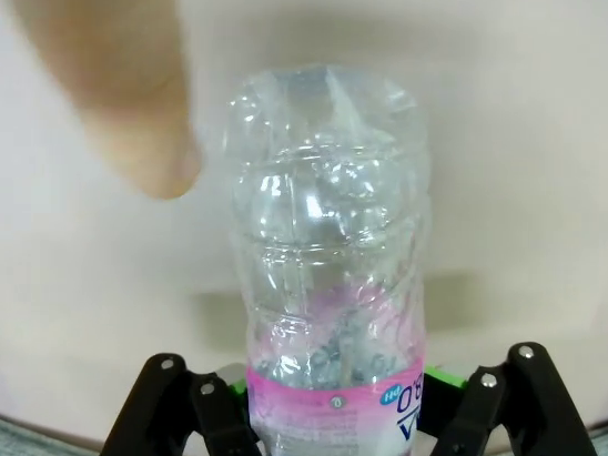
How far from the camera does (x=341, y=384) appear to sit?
9.6 cm

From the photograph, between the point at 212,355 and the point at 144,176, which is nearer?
the point at 144,176

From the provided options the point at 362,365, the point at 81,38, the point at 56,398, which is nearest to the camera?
the point at 362,365

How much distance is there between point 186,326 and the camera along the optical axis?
0.162 m

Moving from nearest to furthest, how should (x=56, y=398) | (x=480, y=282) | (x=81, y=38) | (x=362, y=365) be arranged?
(x=362, y=365), (x=81, y=38), (x=480, y=282), (x=56, y=398)

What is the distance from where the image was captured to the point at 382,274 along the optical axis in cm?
10.0

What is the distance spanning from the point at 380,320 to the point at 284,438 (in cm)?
4.0

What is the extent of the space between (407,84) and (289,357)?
0.324ft

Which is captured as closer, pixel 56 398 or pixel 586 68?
pixel 586 68

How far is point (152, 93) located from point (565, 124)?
16.0 centimetres

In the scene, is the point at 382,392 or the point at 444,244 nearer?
the point at 382,392

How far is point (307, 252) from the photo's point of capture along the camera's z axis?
0.323ft

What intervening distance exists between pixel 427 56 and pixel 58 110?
0.468 feet

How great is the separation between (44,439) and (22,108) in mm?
187

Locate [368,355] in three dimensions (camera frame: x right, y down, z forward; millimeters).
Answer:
(16, 32, 98)

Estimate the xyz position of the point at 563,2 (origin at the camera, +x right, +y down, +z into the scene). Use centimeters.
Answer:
(10.4, -9.1, 12.2)

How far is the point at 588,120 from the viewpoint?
0.445ft

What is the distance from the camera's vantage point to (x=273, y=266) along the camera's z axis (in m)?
0.101

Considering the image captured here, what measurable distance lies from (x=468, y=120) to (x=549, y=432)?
0.108m

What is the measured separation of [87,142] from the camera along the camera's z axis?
0.141m

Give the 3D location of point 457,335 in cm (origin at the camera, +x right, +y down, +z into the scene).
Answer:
(6.6, 4.6, 16.2)

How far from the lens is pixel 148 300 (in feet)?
0.521

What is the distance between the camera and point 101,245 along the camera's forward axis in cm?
15.2
